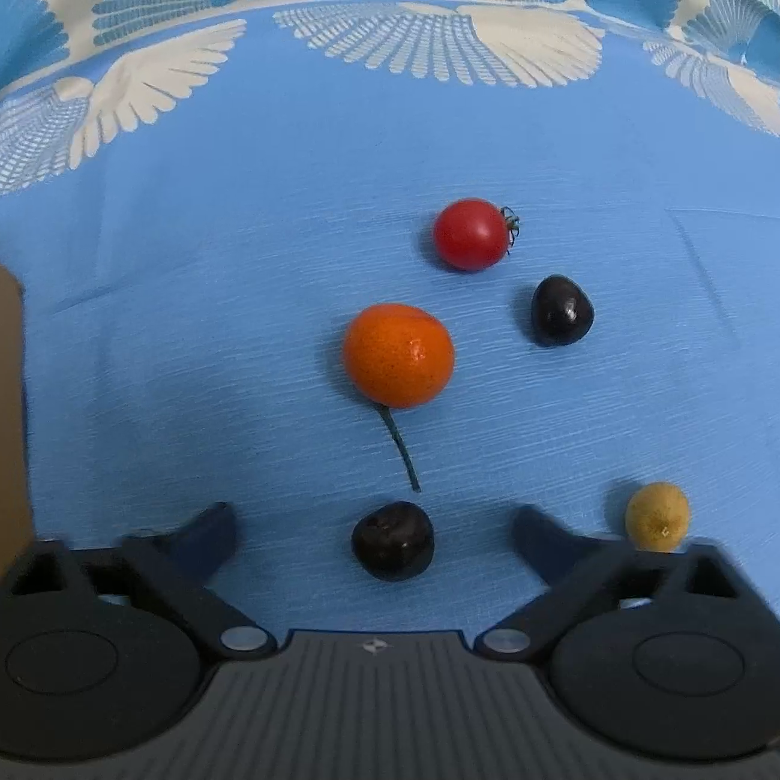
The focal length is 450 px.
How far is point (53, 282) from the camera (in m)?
0.184
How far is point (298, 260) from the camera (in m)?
0.183
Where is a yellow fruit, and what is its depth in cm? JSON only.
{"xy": [659, 510], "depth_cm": 13.5}
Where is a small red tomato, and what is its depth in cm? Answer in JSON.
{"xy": [475, 234], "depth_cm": 16.7}
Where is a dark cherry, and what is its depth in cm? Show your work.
Position in the image: (392, 543)
Endpoints: (360, 562), (430, 524)
Size in the image = √((430 - 360)² + (562 - 524)²) = 80 px
Physical size ≈ 2.5 cm
Depth = focal length · physical size / size in the image = 450 · 2.5 / 80 = 14.1 cm
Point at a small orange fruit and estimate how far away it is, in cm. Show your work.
Position in the image: (398, 350)
Endpoints: (342, 355), (453, 355)
Size in the image = 453 - 342 = 111 px
Physical size ≈ 3.7 cm
Depth = focal length · physical size / size in the image = 450 · 3.7 / 111 = 15.0 cm
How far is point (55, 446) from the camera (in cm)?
15.9
